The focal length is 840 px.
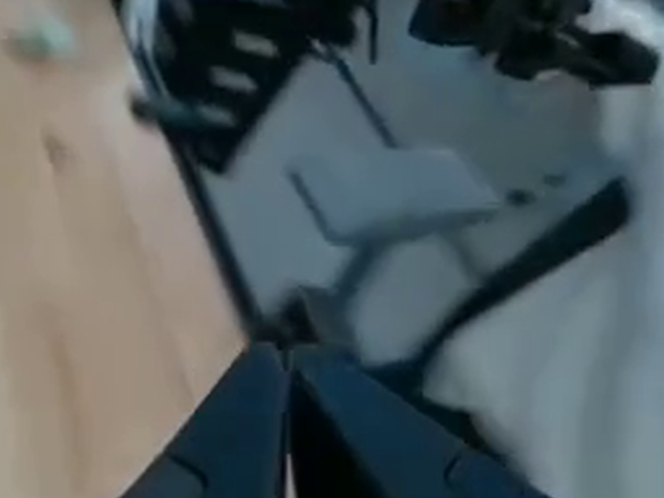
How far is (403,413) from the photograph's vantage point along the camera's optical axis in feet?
0.282

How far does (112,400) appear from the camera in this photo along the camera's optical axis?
1.242 feet

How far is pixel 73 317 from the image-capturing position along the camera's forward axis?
1.313 feet

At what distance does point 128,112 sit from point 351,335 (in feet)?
0.767

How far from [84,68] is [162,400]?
27.8 centimetres

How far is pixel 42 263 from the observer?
41.3 centimetres

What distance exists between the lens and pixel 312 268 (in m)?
0.554

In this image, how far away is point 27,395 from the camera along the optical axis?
35.2 centimetres

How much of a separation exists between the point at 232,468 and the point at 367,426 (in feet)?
0.051

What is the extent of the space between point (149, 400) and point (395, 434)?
32.9cm

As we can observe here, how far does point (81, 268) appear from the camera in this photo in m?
0.427

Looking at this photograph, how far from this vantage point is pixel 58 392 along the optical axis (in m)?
0.363

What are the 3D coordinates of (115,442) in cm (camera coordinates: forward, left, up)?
(36.3, 9.6, -8.5)

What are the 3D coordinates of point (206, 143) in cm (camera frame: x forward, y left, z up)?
(59.0, 9.0, 7.5)

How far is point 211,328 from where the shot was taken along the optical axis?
1.491 feet

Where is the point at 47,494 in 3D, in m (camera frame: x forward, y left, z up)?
(0.326, 0.114, -0.098)
